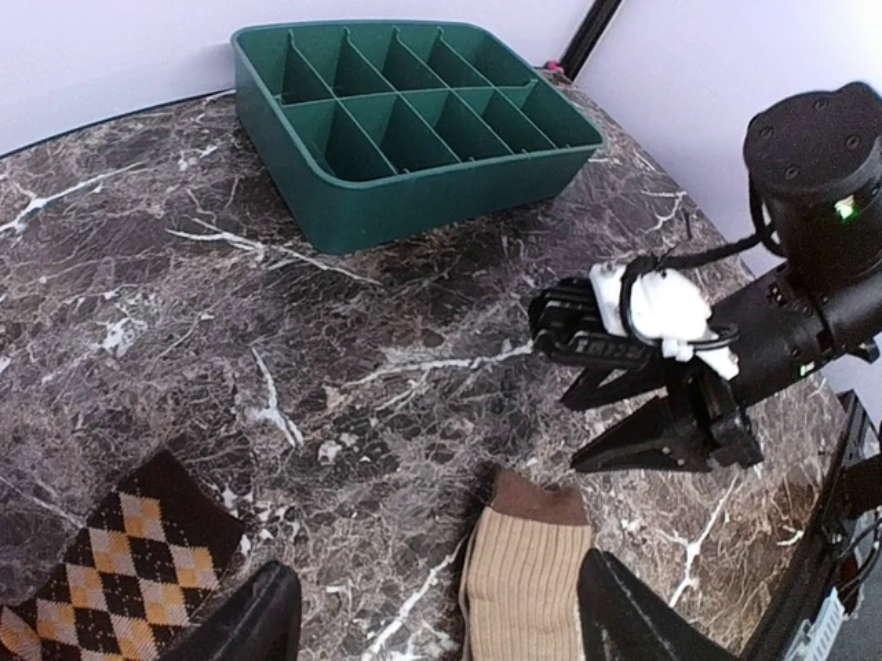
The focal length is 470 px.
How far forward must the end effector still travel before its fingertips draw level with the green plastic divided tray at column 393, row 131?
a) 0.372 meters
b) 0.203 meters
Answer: a)
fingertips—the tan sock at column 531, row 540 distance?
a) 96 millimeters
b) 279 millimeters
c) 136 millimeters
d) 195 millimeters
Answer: d)
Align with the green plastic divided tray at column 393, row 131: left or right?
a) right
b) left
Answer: b)
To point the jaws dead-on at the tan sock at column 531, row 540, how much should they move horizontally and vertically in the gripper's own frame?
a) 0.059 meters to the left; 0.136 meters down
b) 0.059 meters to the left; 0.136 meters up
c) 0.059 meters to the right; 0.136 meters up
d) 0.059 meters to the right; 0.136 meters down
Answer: d)
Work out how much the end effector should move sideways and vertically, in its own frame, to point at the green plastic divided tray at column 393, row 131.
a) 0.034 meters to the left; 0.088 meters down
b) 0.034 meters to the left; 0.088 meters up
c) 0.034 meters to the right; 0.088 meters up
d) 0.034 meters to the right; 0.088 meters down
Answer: b)
